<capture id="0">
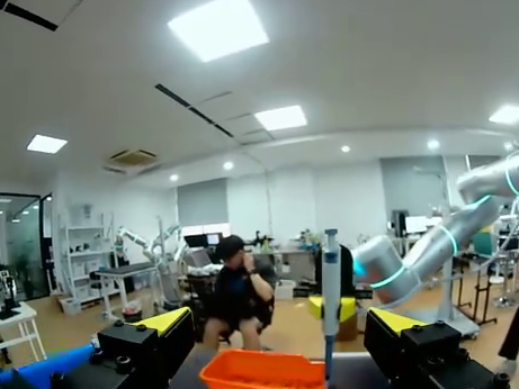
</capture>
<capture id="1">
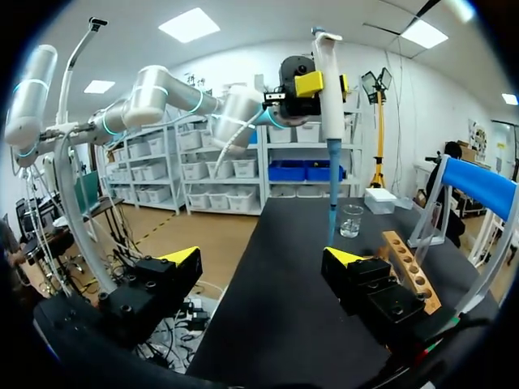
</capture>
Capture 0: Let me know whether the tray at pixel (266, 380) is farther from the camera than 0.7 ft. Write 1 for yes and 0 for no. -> 1
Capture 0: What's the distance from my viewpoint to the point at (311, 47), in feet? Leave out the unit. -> 5.8
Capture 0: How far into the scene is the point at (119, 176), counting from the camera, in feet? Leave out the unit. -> 15.5
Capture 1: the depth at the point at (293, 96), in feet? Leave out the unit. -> 0.7
